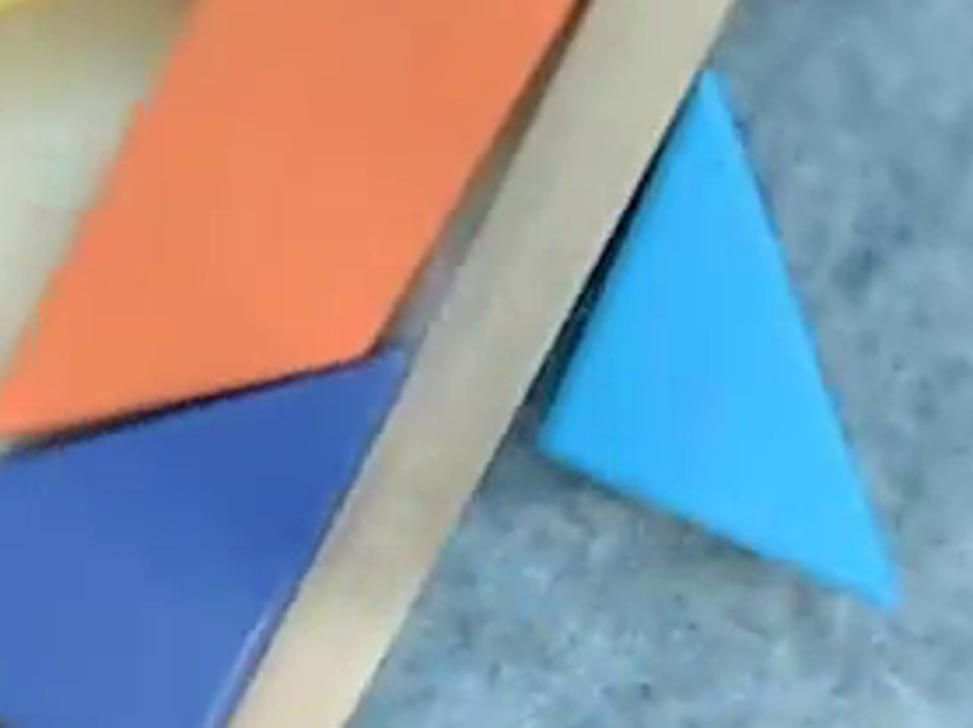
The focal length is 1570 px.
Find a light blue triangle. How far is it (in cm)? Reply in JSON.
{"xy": [705, 383], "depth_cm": 13.5}
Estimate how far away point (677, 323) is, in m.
0.134
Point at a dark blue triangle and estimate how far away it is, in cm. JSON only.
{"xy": [99, 575], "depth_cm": 14.0}
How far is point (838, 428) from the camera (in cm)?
13.7
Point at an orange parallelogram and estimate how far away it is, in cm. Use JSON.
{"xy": [330, 127], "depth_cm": 12.7}
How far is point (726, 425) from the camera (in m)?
0.136
